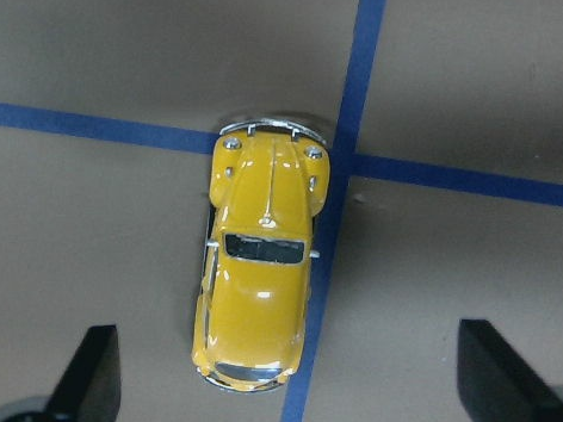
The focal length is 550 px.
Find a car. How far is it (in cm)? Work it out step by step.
Location: (270, 168)
Endpoints: (243, 391), (277, 119)
Apparent size = √((277 − 243)² + (391 − 119)²) = 274 px
True size ≈ 11.3 cm
Depth = focal length × true size ÷ apparent size = 550 × 11.3 ÷ 274 = 22.7 cm
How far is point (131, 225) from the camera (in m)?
0.242
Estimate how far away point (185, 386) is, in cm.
25.9
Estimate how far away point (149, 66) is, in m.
0.227
